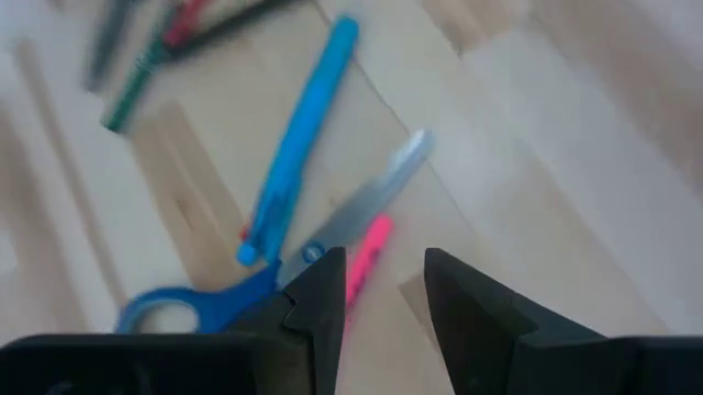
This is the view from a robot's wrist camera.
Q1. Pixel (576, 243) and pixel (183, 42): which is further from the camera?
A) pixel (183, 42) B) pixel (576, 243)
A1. A) pixel (183, 42)

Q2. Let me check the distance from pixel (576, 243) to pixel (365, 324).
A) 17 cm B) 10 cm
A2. B) 10 cm

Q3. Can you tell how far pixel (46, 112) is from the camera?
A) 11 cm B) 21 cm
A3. B) 21 cm

